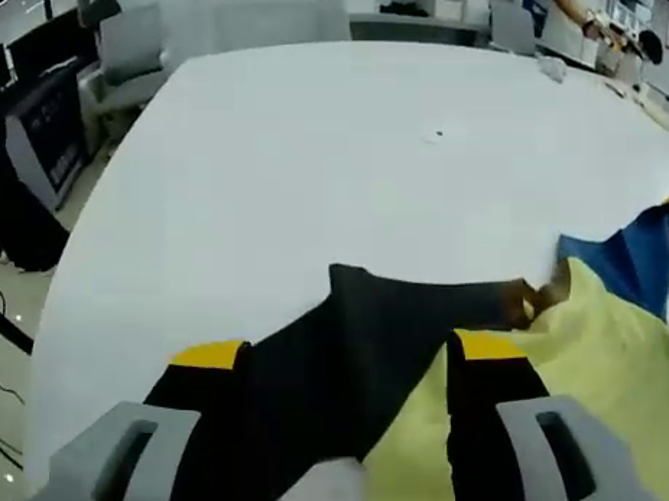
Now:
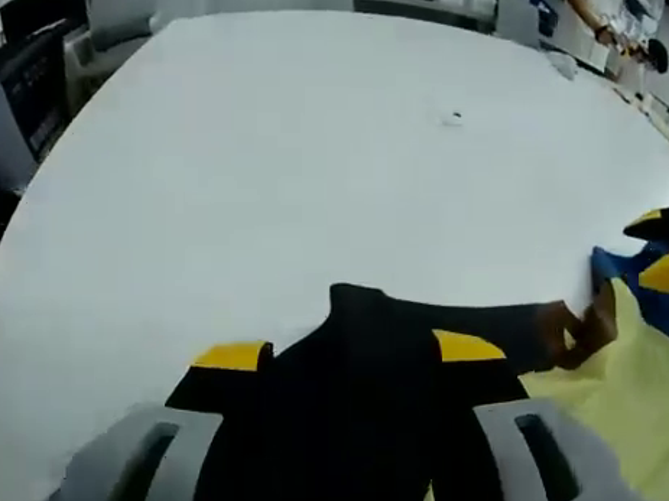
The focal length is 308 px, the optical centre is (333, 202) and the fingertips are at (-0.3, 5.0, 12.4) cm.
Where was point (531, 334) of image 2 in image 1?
[496, 305]
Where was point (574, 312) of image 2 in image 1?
[533, 286]
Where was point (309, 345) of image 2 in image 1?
[308, 322]
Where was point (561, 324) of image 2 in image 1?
[520, 296]
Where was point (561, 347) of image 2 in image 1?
[521, 314]
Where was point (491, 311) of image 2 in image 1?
[463, 287]
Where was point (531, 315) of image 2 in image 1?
[496, 290]
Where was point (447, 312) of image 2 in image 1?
[423, 288]
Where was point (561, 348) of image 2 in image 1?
[521, 315]
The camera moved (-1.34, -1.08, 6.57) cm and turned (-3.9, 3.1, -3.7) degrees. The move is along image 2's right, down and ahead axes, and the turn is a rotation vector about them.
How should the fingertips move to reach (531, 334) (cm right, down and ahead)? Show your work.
Match in image 1: (496, 305)
Lens distortion: too large to triangulate
Depth ≈ 14.4 cm
Right of the camera ≈ 11.9 cm
Down from the camera ≈ 7.9 cm
From the fingertips = (right, down, depth) - fingertips = (11.9, 7.9, 14.4) - (-0.3, 5.0, 12.4) = (12.2, 2.9, 2.0) cm
Would closing now pinch that exact spot? no
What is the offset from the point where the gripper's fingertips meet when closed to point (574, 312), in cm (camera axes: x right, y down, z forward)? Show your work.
Match in image 1: (533, 286)
Lens distortion: too large to triangulate
Depth ≈ 16.2 cm
Right of the camera ≈ 17.6 cm
Down from the camera ≈ 8.1 cm
From the fingertips = (right, down, depth) - fingertips = (17.6, 8.1, 16.2) - (-0.3, 5.0, 12.4) = (17.9, 3.1, 3.8) cm
Would closing now pinch that exact spot? no
